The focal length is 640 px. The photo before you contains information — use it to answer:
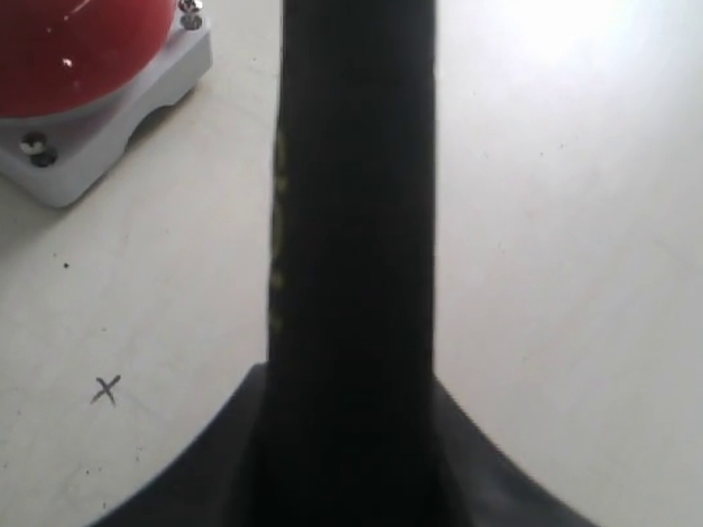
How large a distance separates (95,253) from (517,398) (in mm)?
147

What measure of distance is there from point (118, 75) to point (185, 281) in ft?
0.222

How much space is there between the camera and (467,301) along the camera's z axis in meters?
0.228

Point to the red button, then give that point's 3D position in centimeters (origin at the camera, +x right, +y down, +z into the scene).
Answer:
(42,20), at (-8.5, -6.7, 17.3)

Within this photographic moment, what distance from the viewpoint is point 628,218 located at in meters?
0.256

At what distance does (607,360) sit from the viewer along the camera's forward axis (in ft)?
0.753

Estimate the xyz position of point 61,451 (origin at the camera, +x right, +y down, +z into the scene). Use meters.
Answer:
(-0.083, 0.054, 0.185)

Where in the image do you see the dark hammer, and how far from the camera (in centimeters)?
[354,214], 7.9 centimeters

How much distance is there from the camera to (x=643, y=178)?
266mm

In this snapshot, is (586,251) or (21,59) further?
(586,251)

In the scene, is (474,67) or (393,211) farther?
(474,67)

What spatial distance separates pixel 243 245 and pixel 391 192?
0.480 ft

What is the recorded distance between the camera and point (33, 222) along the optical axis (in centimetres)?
21.0

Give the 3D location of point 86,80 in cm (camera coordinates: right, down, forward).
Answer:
(-7.7, -5.3, 18.4)

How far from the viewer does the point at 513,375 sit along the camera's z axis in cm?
22.1

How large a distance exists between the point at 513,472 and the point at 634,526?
158 mm

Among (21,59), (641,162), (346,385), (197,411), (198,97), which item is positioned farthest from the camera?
(641,162)

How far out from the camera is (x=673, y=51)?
29.9 cm

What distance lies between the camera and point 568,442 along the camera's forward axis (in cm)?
21.5
